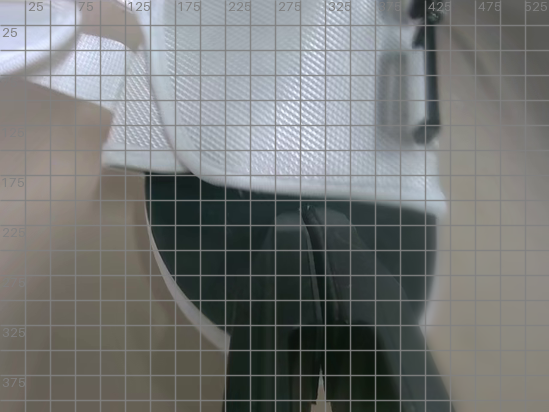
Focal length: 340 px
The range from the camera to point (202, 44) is 11.0 cm.
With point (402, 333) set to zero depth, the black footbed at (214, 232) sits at 4.5 cm.
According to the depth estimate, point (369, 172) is 10.6 cm from the camera.
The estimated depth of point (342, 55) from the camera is 11.3 cm.
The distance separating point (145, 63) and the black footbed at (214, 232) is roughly 6.0 cm.
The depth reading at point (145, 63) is 11.0 cm.
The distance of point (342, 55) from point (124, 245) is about 9.8 cm.
